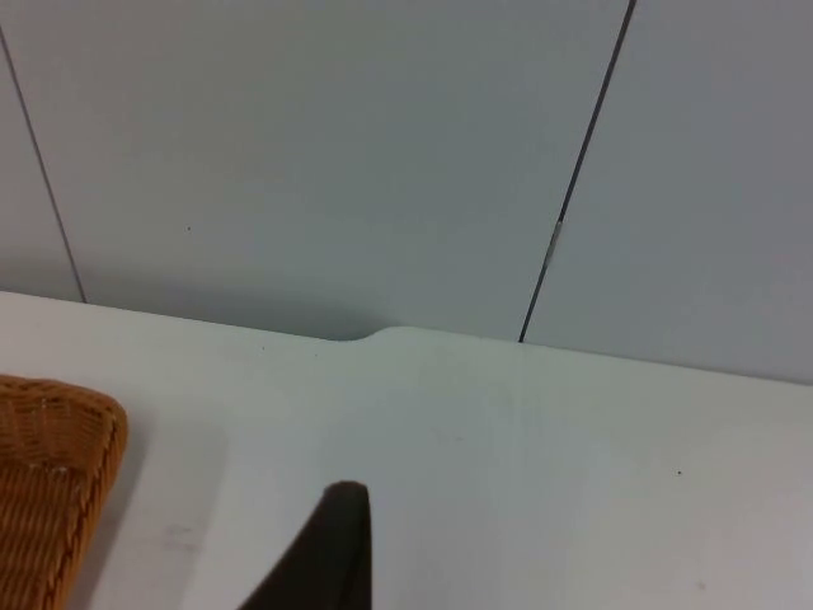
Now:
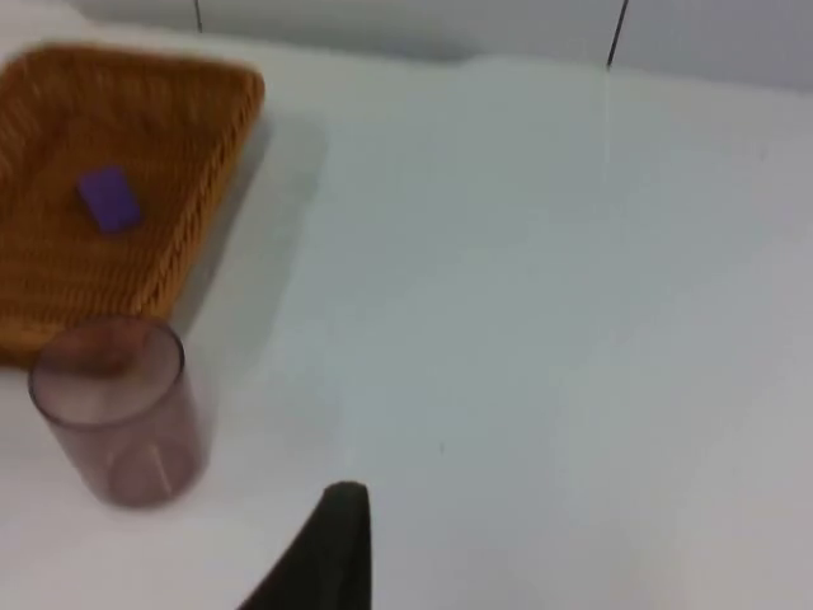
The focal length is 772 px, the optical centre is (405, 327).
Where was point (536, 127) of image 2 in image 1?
[441, 429]
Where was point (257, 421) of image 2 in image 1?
out of view
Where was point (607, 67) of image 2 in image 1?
[520, 342]
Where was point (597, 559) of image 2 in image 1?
out of view
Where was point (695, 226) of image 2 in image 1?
[603, 582]
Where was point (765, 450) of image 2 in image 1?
out of view
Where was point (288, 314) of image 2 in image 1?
out of view
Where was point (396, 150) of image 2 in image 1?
[287, 471]
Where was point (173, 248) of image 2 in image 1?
out of view
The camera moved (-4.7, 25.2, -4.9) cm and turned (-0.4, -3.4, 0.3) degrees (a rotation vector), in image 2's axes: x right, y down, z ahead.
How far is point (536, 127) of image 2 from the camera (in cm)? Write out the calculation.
Match in image 1: (441, 429)
Lens distortion: small
Corrected for the turn = (441, 429) rotated by (0.4, 3.4, -0.3) degrees = (488, 424)
Parallax in y = 424 - 127 = 297 px
Pixels from centre = 424 - 327 = 97 px
Depth = (focal length · move down - pixels from centre · move ahead) / parallax = (772 · 25.2 - 97 · (-4.9)) / 297 = (19454.4 - (-475.3)) / 297 = 19929.7 / 297 = 67.1 cm
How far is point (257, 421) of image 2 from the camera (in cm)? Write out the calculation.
Match in image 1: out of view, so can't triangulate
Depth ≈ 45.4 cm
